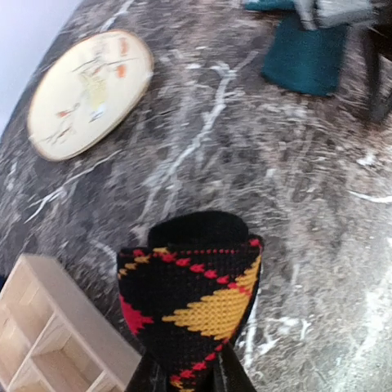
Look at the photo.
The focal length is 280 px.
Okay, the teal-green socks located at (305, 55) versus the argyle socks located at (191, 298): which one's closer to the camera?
the argyle socks

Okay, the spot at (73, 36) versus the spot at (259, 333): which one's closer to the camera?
the spot at (259, 333)

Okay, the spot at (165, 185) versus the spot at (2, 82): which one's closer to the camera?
the spot at (165, 185)

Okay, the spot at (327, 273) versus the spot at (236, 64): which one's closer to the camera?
the spot at (327, 273)

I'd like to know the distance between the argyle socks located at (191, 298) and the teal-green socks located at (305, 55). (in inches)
11.3 inches

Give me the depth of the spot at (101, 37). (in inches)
13.6 inches

